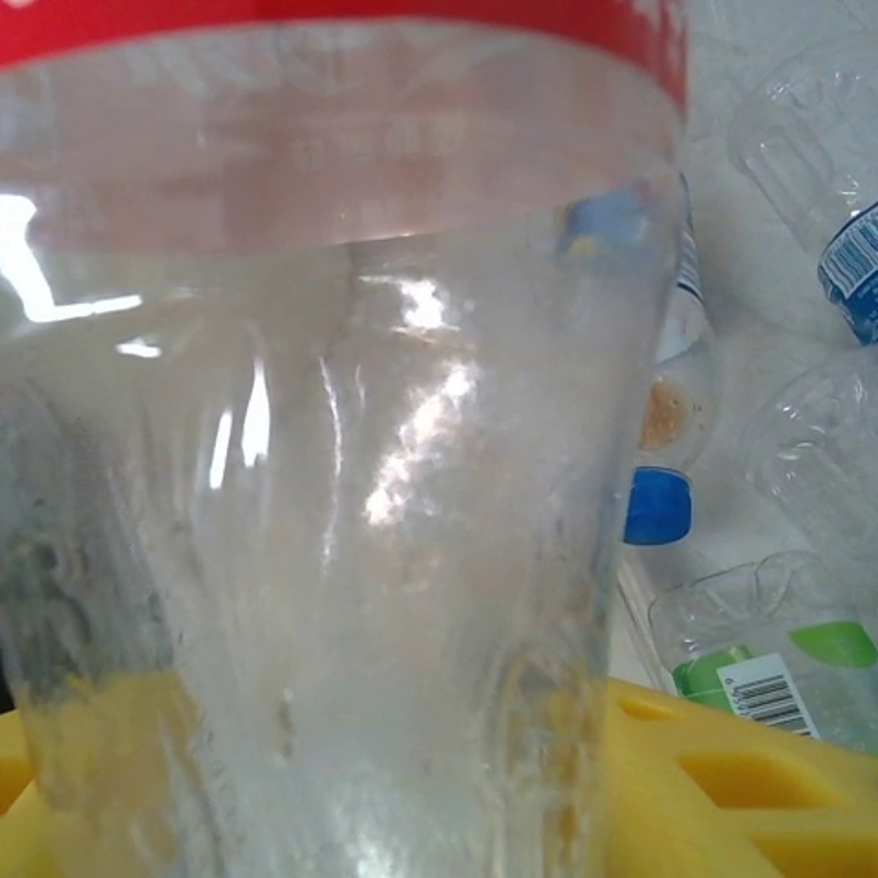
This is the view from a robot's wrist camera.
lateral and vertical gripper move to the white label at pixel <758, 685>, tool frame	right by 4.4 in / down by 2.9 in
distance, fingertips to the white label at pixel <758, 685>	6.1 in
